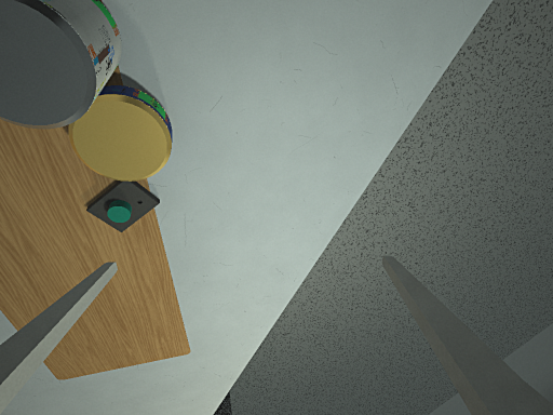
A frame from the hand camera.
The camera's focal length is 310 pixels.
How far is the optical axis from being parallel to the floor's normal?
39°
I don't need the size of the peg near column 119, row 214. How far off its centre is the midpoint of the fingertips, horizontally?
0.17 m
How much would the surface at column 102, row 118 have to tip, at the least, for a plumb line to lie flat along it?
90°
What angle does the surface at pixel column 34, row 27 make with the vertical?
90°
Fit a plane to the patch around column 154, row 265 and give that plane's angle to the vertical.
90°
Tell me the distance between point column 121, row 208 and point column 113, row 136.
0.09 m
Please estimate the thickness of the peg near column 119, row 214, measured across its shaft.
0.02 m
